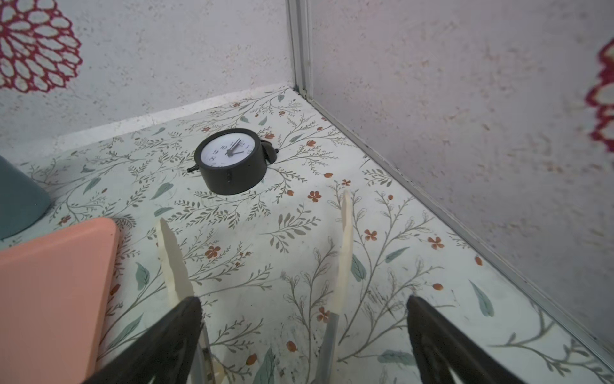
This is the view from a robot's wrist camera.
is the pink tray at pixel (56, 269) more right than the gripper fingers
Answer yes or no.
no
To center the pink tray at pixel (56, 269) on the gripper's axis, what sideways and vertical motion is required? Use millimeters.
255 mm left and 84 mm down.
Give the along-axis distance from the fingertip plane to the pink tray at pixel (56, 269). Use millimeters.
103 mm forward.
